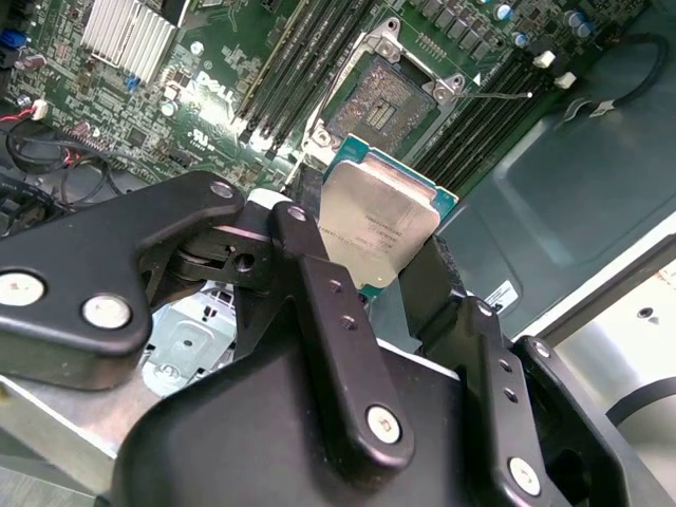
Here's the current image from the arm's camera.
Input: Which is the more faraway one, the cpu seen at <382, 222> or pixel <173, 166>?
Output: It would be pixel <173, 166>.
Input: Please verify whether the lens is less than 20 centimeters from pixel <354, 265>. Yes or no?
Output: Yes.
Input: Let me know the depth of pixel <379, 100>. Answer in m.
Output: Pixel <379, 100> sits about 0.28 meters away.
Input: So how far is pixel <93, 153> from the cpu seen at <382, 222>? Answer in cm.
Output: Just about 25 centimeters.
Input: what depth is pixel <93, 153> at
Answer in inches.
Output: Its depth is about 12 inches.
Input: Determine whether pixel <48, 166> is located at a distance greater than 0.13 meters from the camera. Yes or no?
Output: Yes.
